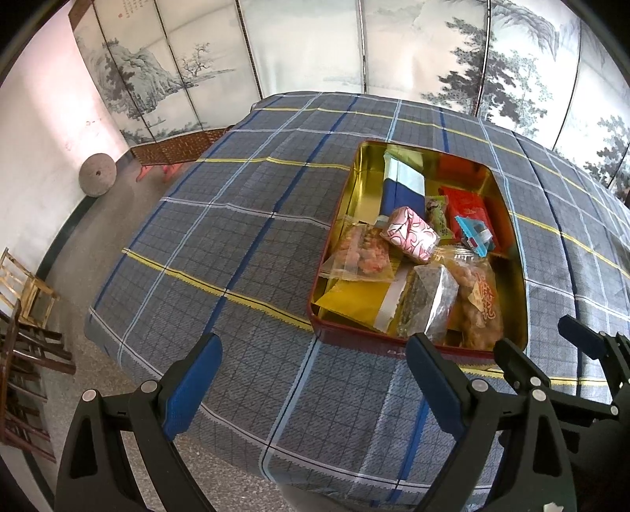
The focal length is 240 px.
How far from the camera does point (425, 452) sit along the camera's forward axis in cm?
13.4

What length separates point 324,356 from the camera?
0.627 feet

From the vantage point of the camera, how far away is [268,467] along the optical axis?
139 mm

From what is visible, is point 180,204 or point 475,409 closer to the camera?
point 475,409

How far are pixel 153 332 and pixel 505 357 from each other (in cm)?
31.1

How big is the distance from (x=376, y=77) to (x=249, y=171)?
86.5 centimetres

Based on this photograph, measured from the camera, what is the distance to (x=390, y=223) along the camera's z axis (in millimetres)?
196

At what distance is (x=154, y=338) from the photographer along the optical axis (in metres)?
0.212

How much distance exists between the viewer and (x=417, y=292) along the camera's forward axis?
0.165m

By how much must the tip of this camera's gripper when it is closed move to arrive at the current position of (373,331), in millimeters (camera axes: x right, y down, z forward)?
(45, 13, 45)

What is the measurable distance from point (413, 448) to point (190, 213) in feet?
1.237

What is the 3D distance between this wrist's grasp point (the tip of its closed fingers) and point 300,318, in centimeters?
8.1

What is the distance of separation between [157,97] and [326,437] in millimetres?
1783

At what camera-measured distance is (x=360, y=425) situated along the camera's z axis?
155mm

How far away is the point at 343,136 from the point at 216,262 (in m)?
0.295

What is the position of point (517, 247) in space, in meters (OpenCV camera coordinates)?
(0.186, -0.018, 0.164)

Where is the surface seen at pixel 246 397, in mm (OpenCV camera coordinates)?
(-56, 106, 174)

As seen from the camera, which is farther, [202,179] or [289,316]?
[202,179]

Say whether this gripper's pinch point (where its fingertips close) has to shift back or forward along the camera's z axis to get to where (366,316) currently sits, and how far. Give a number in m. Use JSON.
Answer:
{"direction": "forward", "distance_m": 0.046}

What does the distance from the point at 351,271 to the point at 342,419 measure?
115 millimetres

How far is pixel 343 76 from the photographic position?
2.650 ft

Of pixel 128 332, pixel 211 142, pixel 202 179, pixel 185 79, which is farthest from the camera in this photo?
pixel 211 142

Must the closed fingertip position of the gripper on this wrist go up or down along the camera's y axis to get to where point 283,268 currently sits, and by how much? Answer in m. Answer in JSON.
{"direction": "up", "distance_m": 0.034}

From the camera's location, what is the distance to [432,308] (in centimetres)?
15.0

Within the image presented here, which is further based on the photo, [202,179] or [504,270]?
[202,179]

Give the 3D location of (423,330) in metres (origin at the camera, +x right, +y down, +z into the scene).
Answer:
(0.073, 0.042, 0.148)

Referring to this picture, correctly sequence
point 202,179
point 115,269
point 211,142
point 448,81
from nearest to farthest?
1. point 115,269
2. point 202,179
3. point 448,81
4. point 211,142
